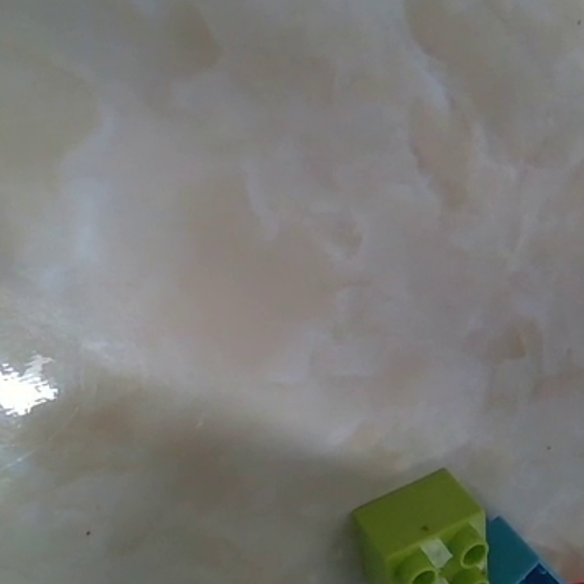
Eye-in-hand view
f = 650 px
[request] If the gripper moves 0.1 m straight forward, do its fingertips undershoot the position level with the light green lego at column 422, row 533?
[reply] nope
[request] If the goal is alignment with the light green lego at column 422, row 533, is the correct sideways move for the gripper right or left?
[reply] right
